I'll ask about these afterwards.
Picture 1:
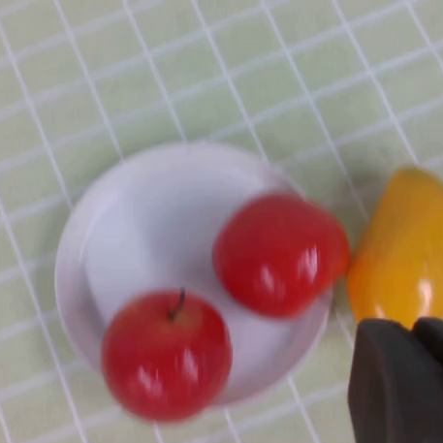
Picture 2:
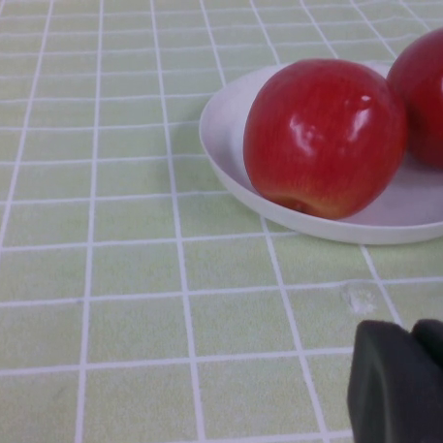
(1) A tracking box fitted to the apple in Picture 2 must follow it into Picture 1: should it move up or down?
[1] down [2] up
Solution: [1]
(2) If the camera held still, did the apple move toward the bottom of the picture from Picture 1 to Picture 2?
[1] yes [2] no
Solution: [2]
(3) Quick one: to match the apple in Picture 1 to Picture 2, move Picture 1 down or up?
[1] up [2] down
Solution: [1]
